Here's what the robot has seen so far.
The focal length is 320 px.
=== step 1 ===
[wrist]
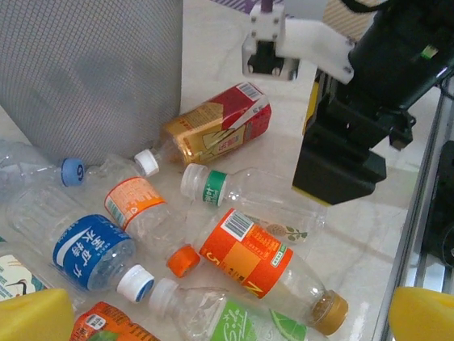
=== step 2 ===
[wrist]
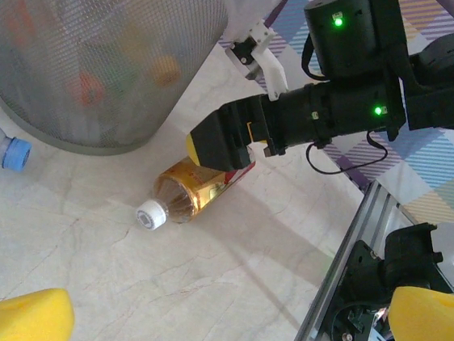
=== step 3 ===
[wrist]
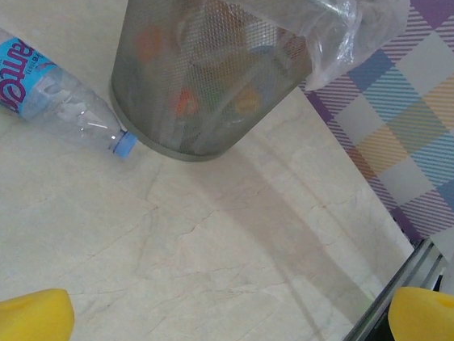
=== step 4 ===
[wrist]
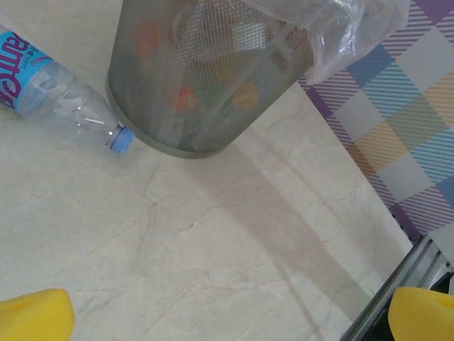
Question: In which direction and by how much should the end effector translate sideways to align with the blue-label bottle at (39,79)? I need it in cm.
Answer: Left 19.4 centimeters.

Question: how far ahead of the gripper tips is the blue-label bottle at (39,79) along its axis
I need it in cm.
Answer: 27.0 centimeters.

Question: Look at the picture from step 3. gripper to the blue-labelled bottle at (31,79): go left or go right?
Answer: Left.

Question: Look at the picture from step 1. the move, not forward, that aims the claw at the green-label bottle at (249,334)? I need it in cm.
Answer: Right 1.7 centimeters, down 15.1 centimeters.

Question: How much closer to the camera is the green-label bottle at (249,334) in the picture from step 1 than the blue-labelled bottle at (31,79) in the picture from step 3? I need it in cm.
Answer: 6.5 centimeters.

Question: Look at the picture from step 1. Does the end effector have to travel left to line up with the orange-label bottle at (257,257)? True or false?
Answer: False.

